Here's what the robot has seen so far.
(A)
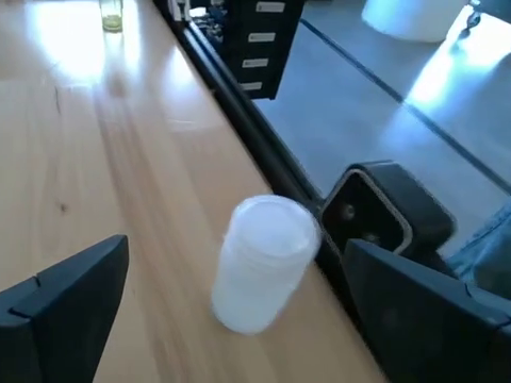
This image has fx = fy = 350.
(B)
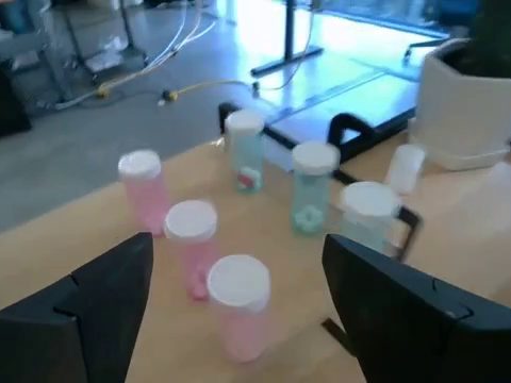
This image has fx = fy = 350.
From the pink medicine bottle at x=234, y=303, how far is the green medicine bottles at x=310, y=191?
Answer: around 10.5 cm
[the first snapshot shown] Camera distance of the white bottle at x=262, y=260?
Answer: around 11.9 cm
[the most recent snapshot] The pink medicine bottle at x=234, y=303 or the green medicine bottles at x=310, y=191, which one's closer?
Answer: the pink medicine bottle
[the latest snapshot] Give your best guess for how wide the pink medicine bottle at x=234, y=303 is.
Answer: around 2.2 cm
